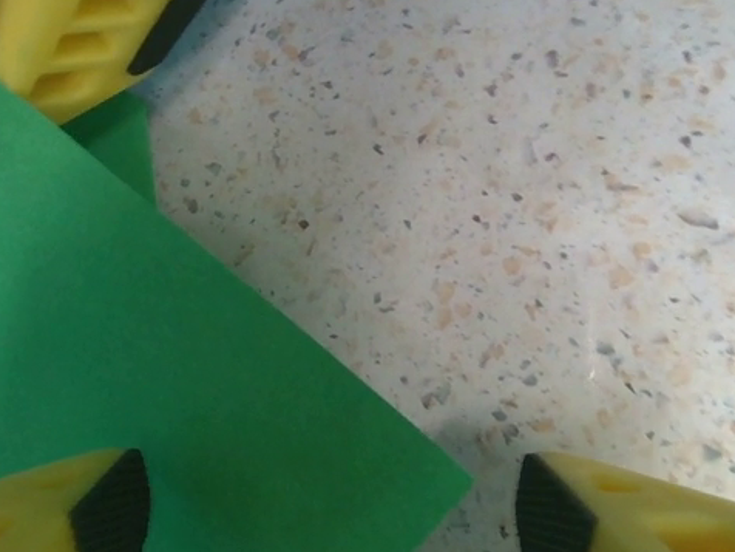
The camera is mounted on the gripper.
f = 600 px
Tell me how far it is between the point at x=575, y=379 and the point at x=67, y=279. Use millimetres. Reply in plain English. The Euclidean distance from the point at x=575, y=379 to the point at x=67, y=279 measures 92 mm.
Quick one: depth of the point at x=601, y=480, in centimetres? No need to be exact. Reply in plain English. The point at x=601, y=480 lies at roughly 8 cm from the camera.
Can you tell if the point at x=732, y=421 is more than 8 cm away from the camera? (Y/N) Y
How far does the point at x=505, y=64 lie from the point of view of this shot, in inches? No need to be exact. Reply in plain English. The estimated depth of the point at x=505, y=64 from the camera is 5 in.
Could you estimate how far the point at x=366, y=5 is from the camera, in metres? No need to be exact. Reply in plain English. Seen from the camera, the point at x=366, y=5 lies at a depth of 0.13 m.
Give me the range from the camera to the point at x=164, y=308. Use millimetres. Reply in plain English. In this image, the depth of the point at x=164, y=308 is roughly 95 mm.
